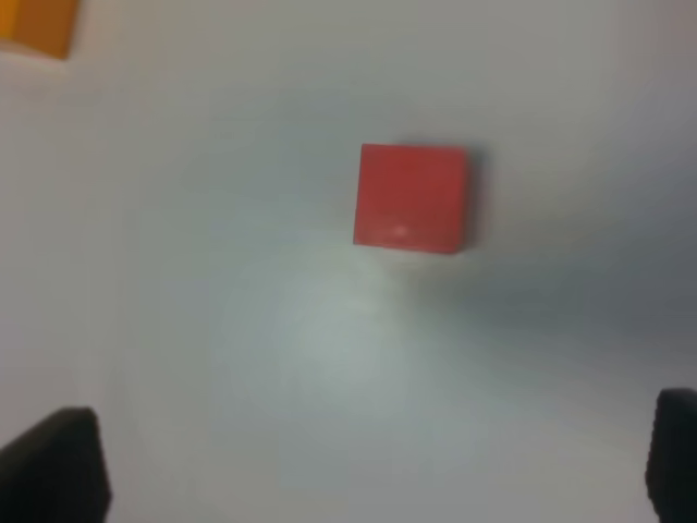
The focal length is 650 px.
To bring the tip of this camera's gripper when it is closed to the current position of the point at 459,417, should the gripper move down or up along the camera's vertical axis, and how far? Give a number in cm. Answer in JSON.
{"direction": "down", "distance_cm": 3.4}

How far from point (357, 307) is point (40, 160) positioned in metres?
0.176

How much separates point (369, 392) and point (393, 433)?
0.020 m

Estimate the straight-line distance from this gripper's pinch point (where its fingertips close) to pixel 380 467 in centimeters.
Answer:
18.0

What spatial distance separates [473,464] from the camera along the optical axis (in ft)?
0.921

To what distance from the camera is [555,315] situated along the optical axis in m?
0.273

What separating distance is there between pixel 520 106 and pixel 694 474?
0.200 metres

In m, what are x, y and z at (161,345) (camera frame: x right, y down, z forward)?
(-0.088, 0.038, 0.314)

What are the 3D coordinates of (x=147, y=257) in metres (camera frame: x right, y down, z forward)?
(-0.095, -0.004, 0.316)

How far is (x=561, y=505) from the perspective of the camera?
27.2 cm

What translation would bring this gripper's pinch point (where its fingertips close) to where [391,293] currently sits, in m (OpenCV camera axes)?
(0.015, -0.018, 0.169)

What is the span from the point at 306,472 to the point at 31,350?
0.497 ft

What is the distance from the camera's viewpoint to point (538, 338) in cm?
27.4

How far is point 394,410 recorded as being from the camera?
0.288 meters

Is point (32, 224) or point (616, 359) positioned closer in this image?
point (616, 359)

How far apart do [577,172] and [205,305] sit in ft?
0.575

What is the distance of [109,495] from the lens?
0.123 metres

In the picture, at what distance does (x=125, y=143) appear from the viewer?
1.046 ft

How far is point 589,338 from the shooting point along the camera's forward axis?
0.270 m

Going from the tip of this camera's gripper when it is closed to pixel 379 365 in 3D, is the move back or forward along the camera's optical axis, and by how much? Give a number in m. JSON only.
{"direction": "forward", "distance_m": 0.170}

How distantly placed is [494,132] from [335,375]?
0.126 m

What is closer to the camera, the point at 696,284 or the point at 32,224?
the point at 696,284

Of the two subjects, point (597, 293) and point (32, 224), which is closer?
point (597, 293)

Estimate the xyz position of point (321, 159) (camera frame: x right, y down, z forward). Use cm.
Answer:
(-1.1, -4.8, 29.7)

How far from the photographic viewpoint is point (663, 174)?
26.4 centimetres
